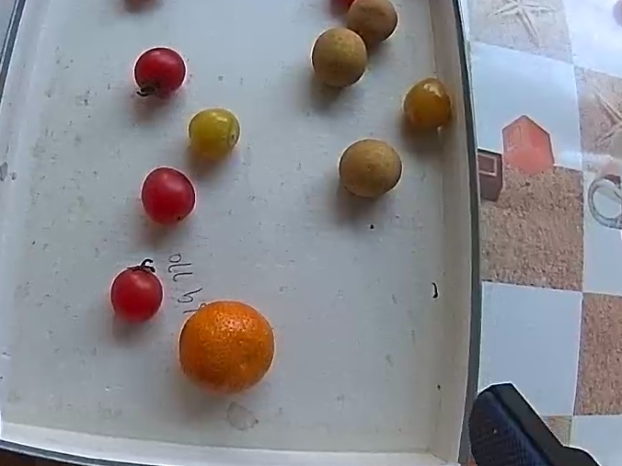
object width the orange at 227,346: 1.4 inches
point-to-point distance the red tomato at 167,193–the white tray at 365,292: 3.8 inches
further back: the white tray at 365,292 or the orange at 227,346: The white tray
